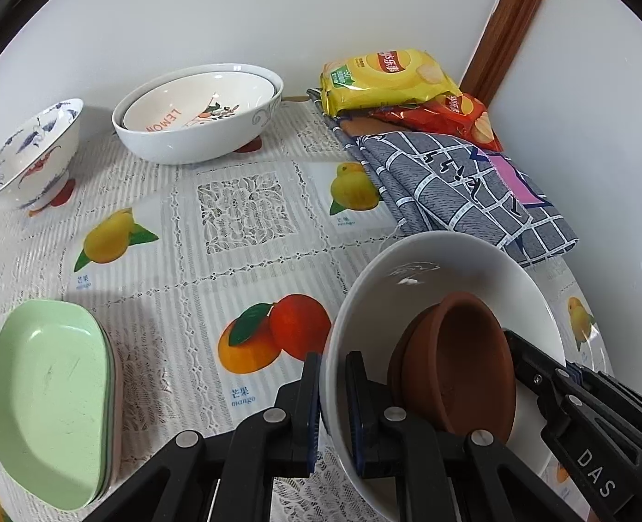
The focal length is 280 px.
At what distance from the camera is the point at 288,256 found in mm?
233

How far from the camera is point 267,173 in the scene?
0.276 m

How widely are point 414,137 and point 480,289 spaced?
229mm

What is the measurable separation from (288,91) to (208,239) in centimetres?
31.4

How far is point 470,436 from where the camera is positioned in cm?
6.0

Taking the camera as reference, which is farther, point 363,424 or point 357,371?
point 357,371

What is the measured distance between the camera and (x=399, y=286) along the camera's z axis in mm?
127

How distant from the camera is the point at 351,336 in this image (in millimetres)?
114

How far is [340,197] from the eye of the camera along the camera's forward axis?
0.282 meters

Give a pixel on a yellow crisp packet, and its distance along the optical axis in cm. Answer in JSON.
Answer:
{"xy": [383, 80], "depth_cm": 31.3}

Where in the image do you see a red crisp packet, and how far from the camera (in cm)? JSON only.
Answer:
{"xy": [457, 117], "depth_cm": 34.1}

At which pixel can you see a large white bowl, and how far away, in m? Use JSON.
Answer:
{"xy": [199, 138], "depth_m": 0.222}

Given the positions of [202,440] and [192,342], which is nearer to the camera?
[202,440]

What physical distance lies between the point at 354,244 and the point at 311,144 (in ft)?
0.504

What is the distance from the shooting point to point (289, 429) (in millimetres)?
70

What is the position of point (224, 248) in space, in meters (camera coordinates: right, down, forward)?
(-0.080, -0.011, 0.227)

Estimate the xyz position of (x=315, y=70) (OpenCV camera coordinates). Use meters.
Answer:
(-0.011, -0.312, 0.390)

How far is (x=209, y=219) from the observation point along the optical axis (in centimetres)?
23.9

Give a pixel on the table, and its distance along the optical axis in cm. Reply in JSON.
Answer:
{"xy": [245, 262], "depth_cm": 22.3}

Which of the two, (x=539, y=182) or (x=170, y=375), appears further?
(x=539, y=182)

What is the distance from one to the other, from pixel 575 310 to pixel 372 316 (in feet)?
1.160
